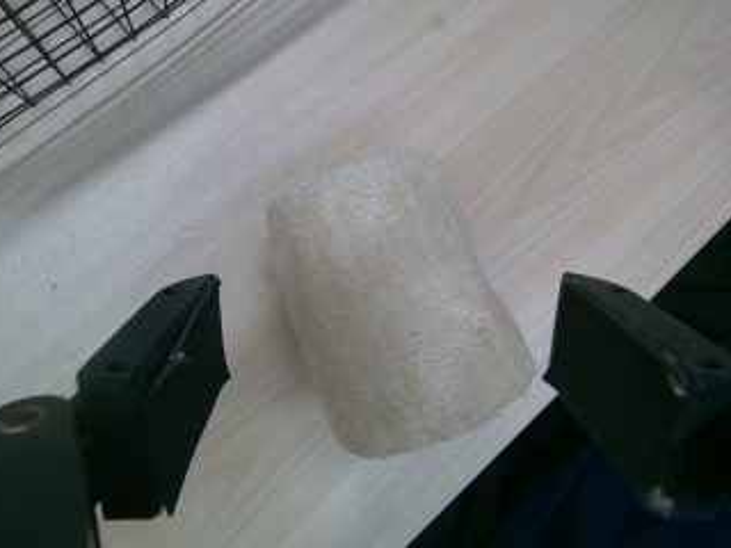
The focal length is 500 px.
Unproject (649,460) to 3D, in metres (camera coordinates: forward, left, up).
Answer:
(0.073, -0.041, -0.027)

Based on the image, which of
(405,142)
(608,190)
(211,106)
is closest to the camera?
(211,106)

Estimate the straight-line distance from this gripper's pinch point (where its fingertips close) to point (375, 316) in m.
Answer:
0.02

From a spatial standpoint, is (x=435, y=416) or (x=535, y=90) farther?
(x=535, y=90)

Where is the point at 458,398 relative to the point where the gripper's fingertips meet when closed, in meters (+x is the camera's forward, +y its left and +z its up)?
(0.016, -0.019, -0.026)

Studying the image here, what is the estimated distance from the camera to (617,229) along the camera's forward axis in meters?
0.22

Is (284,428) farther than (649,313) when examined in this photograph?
Yes

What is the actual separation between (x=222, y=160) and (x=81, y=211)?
0.05m

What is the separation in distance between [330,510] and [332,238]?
114 mm

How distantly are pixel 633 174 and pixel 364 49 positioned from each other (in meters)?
0.13

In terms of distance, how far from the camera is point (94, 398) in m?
0.06

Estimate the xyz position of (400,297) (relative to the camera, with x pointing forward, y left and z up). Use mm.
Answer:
(129, -9, -6)

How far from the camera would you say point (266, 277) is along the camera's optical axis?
17.9 centimetres

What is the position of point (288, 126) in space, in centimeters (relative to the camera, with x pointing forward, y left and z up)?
(18.1, 2.8, 5.4)

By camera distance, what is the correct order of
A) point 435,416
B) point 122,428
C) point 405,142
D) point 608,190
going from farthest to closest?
1. point 608,190
2. point 405,142
3. point 435,416
4. point 122,428

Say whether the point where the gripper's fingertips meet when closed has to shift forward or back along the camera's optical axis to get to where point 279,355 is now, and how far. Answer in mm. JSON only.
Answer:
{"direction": "forward", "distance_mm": 68}

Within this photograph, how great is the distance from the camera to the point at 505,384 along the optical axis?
133 mm

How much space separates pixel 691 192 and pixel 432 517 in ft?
0.60

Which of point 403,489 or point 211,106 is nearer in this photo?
point 211,106

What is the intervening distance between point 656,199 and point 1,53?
0.26 meters

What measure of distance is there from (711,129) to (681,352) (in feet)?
0.70

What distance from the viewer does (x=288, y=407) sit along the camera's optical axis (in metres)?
0.18

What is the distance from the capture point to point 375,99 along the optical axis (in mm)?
190

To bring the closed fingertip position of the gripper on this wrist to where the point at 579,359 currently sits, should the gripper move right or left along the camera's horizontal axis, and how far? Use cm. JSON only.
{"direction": "right", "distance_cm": 3.3}

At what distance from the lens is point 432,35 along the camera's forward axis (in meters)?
0.20

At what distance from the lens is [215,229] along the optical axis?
17.4 cm

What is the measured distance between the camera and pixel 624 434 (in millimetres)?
78
